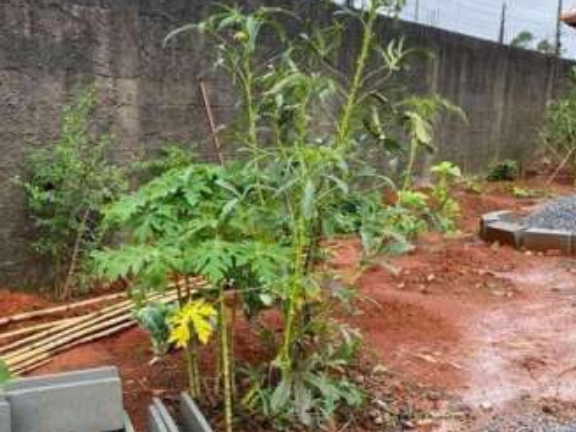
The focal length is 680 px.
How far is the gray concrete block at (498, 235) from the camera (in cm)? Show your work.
Edges: (479, 229), (521, 236)
Real size: about 34.6 cm
Size in pixels = sqrt((521 - 479)^2 + (236 - 229)^2) = 43 px
Distance = focal length * real size / size in pixels = 680 * 34.6 / 43 = 547.2 cm
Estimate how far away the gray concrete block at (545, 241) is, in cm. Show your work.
Edges: (519, 238), (570, 243)
Real size: about 39.7 cm
Size in pixels = sqrt((570 - 519)^2 + (243 - 238)^2) = 51 px
Distance = focal length * real size / size in pixels = 680 * 39.7 / 51 = 529.3 cm
